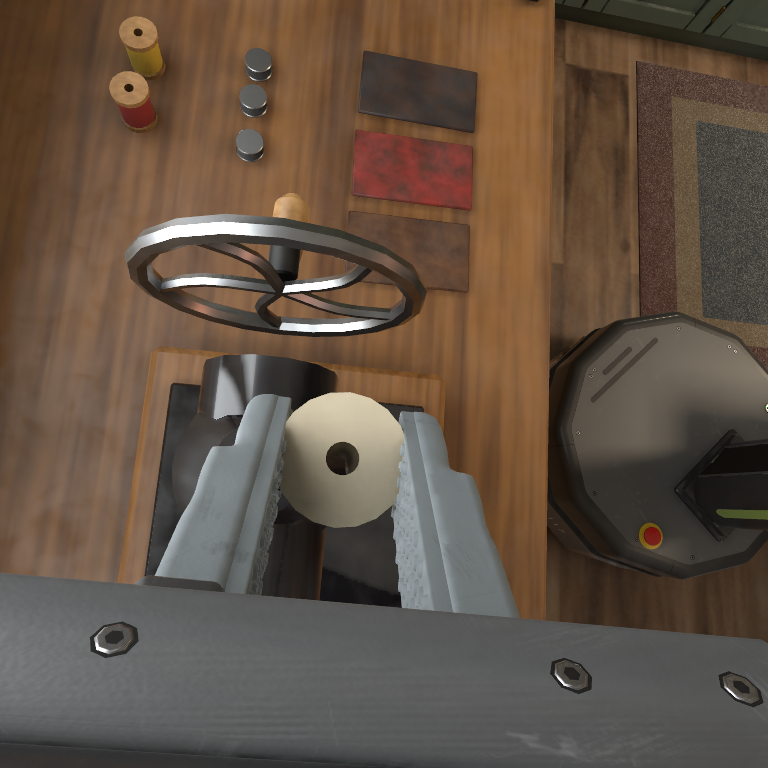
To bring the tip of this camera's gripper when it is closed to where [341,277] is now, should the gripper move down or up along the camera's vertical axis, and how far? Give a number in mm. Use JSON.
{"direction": "up", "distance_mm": 66}

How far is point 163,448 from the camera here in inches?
18.09

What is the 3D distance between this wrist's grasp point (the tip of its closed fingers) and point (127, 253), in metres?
0.176

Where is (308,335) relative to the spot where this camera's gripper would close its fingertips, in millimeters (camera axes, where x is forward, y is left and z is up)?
(221, 36, 44)

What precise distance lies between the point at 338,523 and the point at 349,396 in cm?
3.0

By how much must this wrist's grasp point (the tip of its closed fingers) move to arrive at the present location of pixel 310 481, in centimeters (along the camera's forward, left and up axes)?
(-2.0, 0.6, -0.9)

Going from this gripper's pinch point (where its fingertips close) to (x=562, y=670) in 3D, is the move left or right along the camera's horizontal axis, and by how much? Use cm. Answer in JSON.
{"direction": "right", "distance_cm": 3.2}

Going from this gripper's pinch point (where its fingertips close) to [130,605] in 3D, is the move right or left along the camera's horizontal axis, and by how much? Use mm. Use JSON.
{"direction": "left", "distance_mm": 17}

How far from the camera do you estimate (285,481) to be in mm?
142

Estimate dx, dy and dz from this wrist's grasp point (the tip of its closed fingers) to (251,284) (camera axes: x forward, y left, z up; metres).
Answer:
(0.150, 0.056, 0.065)

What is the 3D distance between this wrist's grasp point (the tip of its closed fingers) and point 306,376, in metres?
0.124

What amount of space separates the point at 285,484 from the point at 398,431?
0.096ft

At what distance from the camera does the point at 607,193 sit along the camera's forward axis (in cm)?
155.6

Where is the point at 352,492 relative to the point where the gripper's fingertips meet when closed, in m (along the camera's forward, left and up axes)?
(-0.020, -0.004, -0.011)

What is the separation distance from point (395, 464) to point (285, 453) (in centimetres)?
2.6

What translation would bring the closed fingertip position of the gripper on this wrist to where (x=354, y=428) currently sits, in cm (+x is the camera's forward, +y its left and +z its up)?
(-1.7, -0.4, 0.3)

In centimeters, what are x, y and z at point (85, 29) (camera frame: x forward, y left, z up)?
(57.4, 28.0, 33.2)

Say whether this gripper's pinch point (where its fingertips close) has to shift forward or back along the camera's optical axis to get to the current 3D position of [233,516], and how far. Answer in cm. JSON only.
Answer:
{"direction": "back", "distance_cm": 5.6}

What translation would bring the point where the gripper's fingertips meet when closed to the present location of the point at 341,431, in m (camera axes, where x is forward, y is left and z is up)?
(-0.017, -0.001, 0.003)

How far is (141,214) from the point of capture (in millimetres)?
551
